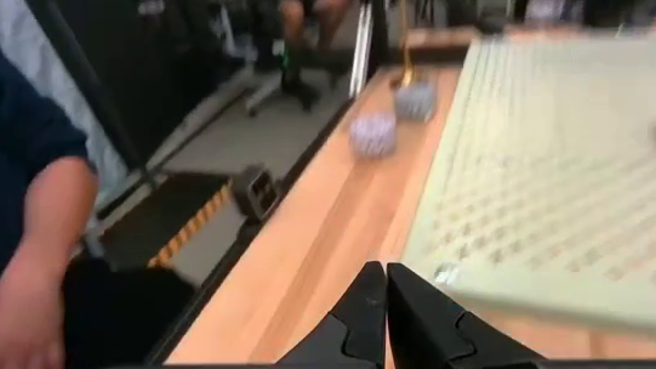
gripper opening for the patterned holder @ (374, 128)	5.8 centimetres
